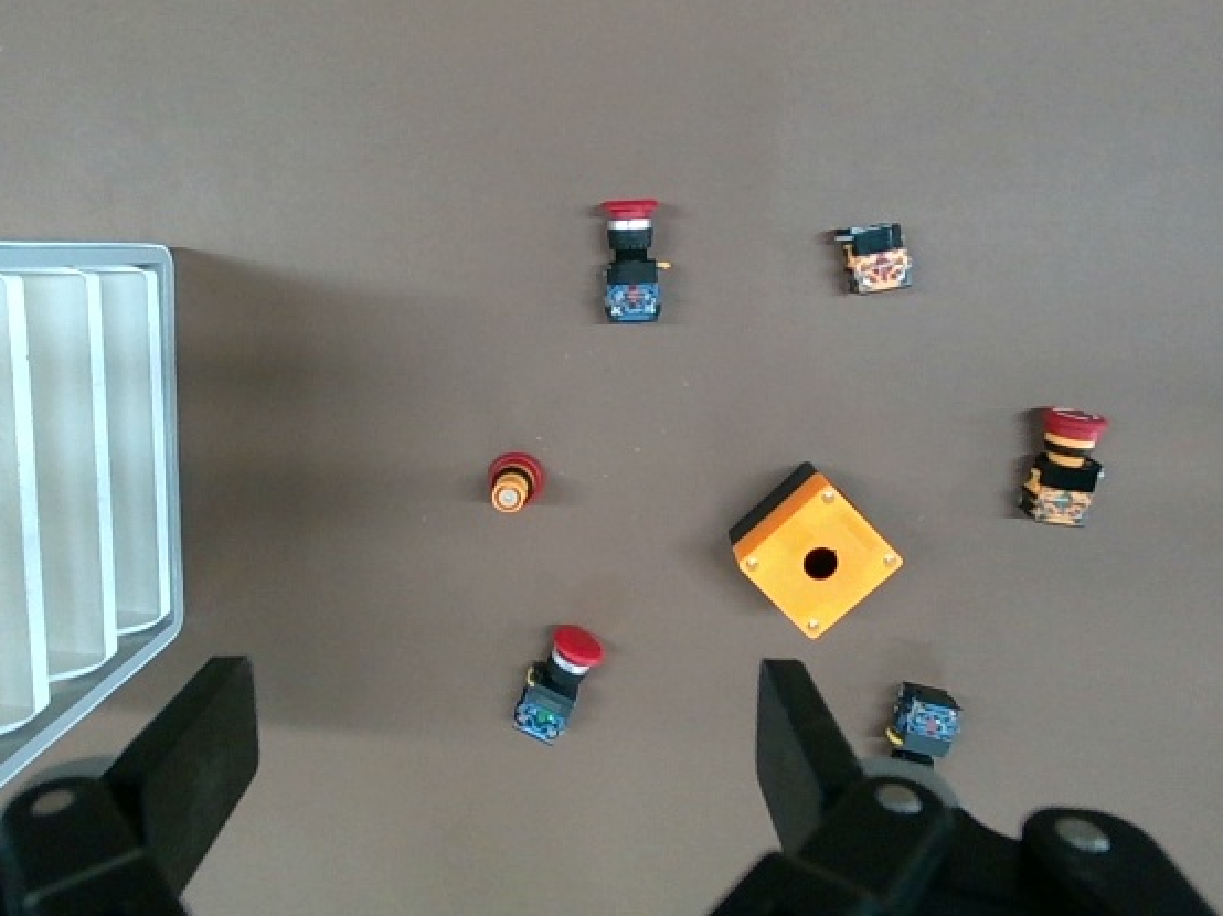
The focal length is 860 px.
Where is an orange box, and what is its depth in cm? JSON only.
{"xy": [804, 546], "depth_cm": 53.8}
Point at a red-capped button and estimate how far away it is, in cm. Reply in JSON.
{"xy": [575, 641], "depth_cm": 60.3}
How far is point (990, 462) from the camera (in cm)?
58.6
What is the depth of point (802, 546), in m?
0.538
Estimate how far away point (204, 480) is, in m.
0.618
